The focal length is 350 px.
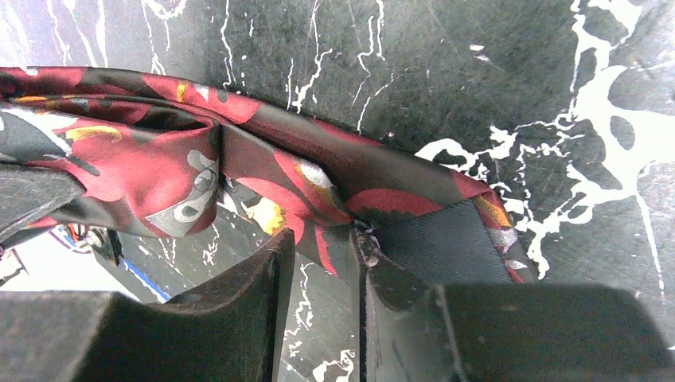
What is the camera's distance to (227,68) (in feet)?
0.49

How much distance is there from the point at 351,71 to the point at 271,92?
0.130 ft

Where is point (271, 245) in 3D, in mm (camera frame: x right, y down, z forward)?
(-24, 18, 123)

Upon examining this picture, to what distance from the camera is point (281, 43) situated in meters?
0.13

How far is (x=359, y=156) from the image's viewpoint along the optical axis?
5.00 inches

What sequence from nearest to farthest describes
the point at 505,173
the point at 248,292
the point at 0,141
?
1. the point at 248,292
2. the point at 505,173
3. the point at 0,141

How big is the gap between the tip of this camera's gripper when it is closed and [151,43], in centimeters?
12.6

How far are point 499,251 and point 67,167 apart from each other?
16.7 centimetres

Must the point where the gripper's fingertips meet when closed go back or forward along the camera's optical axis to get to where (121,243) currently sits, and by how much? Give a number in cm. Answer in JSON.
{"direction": "forward", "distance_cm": 19.4}

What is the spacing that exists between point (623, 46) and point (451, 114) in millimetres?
43

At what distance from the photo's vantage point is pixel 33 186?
136mm

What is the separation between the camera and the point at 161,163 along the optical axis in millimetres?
139

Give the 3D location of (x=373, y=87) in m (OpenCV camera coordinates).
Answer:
(0.012, -0.037, 0.117)

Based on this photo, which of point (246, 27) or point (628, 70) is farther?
point (246, 27)

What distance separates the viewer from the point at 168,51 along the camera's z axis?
0.16 meters

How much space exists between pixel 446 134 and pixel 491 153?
1.5cm

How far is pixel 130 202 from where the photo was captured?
145 mm

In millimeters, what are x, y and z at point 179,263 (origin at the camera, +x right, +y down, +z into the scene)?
(-127, 55, 276)

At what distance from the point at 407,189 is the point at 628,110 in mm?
64

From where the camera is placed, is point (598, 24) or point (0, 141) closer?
point (598, 24)

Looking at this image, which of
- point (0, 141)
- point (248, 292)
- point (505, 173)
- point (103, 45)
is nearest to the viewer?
point (248, 292)

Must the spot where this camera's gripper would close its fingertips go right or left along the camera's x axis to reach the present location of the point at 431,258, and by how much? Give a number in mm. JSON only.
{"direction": "right", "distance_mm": 43}

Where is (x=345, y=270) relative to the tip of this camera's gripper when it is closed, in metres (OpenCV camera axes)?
(0.011, 0.018, 0.013)

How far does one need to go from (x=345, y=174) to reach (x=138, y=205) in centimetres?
9.0

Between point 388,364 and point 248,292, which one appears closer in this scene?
point 388,364

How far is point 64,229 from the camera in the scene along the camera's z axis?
420mm

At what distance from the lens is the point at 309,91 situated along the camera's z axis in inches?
5.21
